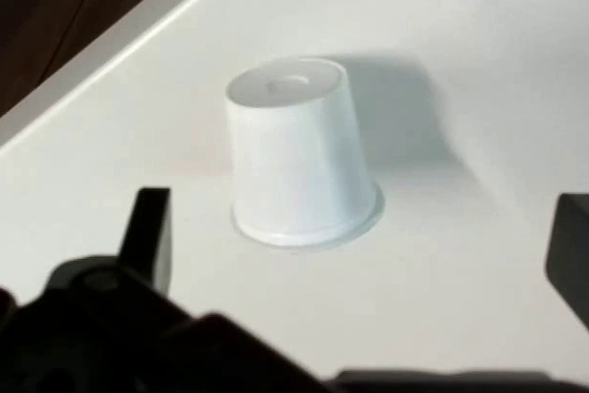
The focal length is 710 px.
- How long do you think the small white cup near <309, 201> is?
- 0.06 m
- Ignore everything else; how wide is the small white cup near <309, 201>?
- 0.04 m
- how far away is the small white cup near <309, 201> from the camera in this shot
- 0.21 m
